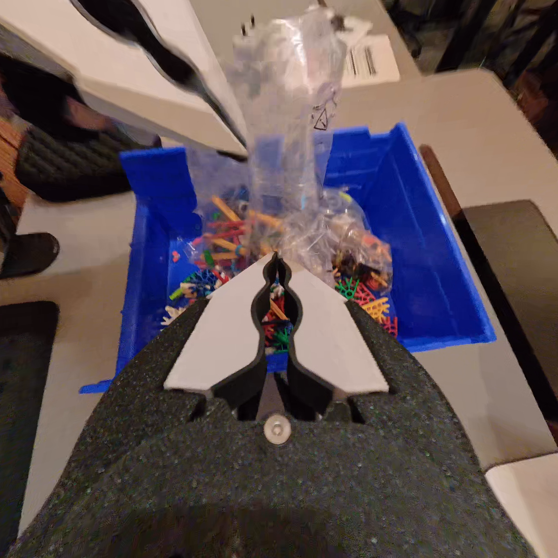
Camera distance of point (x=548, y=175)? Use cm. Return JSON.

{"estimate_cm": 32.7}

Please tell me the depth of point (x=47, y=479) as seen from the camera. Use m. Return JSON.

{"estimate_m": 0.225}

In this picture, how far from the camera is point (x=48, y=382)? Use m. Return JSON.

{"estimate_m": 0.257}

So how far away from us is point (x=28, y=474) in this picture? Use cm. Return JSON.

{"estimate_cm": 22.6}

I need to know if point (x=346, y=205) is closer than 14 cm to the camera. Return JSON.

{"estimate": false}

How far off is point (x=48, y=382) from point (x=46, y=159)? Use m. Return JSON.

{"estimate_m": 0.296}

